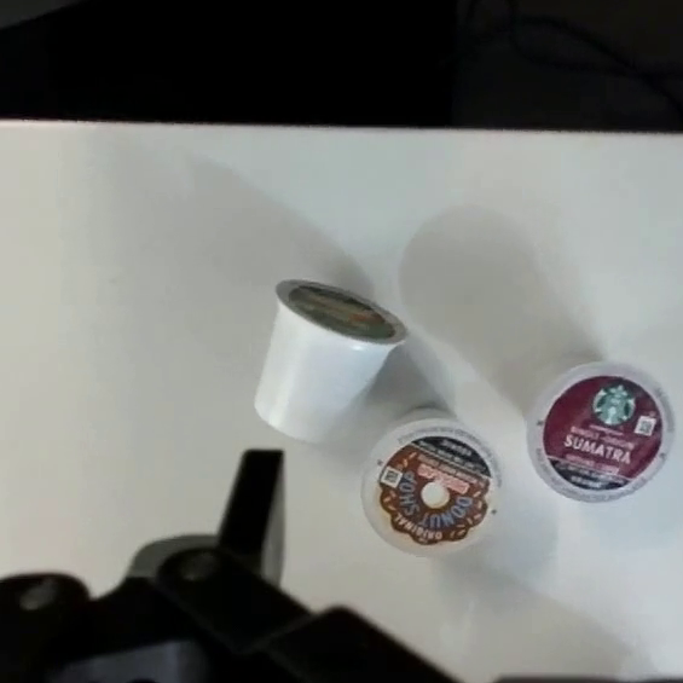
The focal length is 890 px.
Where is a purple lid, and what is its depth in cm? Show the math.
Location: (602, 433)
Edge pixels: (529, 439), (672, 426)
Size in pixels = √((672 − 529)² + (439 − 426)²) = 144 px
True size ≈ 5.1 cm
Depth = focal length × true size ÷ size in pixels = 890 × 5.1 ÷ 144 = 31.5 cm
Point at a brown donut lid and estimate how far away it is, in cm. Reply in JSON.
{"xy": [433, 488], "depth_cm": 31.7}
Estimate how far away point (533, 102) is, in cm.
116.7
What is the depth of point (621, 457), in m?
0.313
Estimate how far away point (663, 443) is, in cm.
31.4
